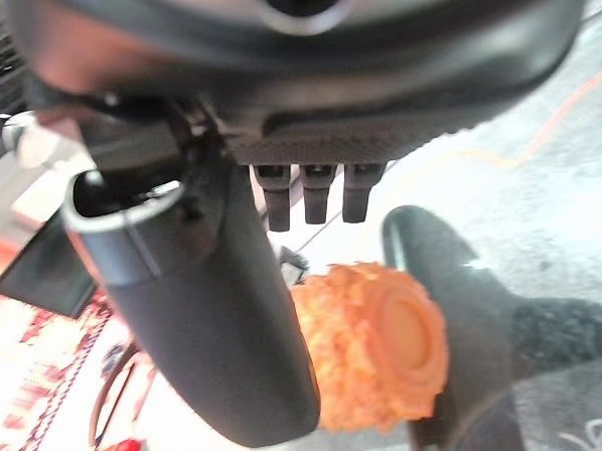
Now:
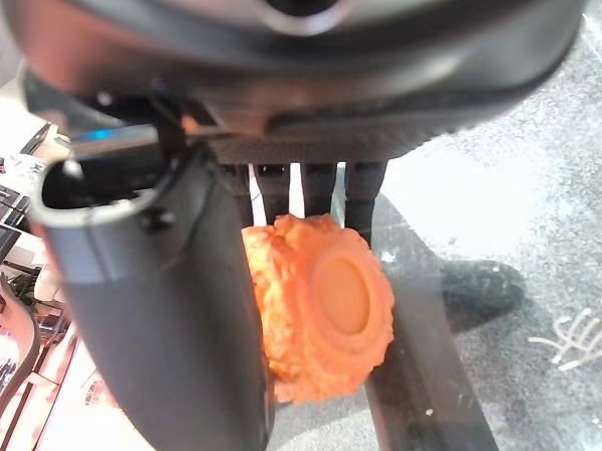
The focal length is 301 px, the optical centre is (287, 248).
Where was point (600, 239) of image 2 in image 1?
out of view
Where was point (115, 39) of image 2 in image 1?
on the gripper
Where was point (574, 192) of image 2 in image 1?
out of view
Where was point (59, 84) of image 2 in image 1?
on the gripper
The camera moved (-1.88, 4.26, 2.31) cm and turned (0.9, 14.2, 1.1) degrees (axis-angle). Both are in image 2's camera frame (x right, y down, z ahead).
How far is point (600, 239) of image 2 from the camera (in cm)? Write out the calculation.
Match in image 1: out of view, so can't triangulate
Depth ~ 10.4 cm
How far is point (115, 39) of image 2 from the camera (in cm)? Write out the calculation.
Match in image 1: it moves with the camera, so can't triangulate
Depth ~ 3.8 cm
